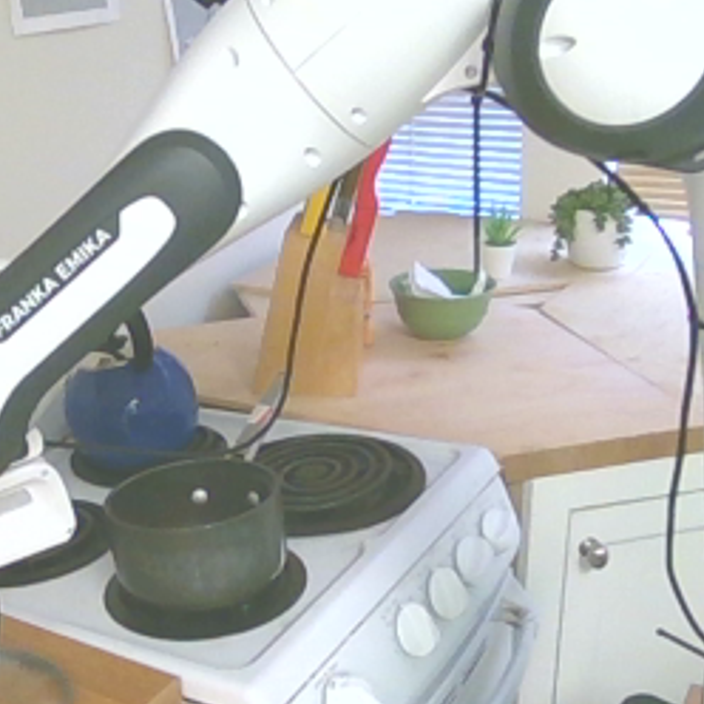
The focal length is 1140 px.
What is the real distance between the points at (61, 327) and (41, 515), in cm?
25.8
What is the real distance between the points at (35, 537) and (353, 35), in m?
0.429
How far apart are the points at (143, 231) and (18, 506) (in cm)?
30.1
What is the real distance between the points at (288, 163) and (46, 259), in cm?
13.3
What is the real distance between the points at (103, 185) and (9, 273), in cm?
6.8
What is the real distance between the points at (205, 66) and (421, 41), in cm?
10.8
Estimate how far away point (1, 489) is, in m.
0.800
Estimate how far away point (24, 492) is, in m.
0.814
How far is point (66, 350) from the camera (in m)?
0.598
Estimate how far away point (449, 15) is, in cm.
54.6
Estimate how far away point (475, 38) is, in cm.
56.4
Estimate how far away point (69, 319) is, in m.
0.592
